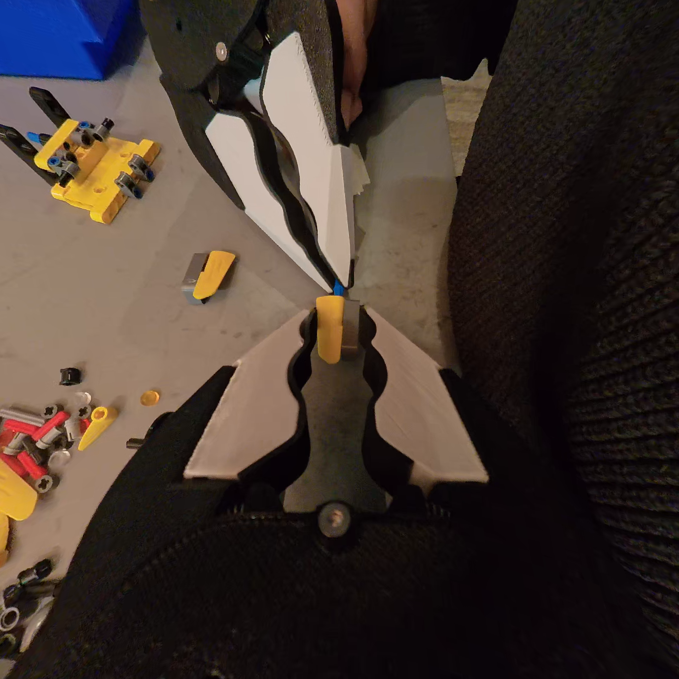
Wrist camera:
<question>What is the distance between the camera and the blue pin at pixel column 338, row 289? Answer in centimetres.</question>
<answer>Approximately 15.4 centimetres</answer>
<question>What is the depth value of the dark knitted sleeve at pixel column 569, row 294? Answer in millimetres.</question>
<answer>Approximately 112 millimetres</answer>
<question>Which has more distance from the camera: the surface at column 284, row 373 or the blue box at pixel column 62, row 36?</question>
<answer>The blue box at pixel column 62, row 36</answer>
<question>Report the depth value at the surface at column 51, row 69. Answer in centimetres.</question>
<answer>Approximately 21.5 centimetres</answer>
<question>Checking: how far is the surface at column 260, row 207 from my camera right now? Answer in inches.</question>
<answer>Approximately 5.8 inches</answer>
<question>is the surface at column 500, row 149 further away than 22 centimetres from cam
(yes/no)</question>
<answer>No</answer>
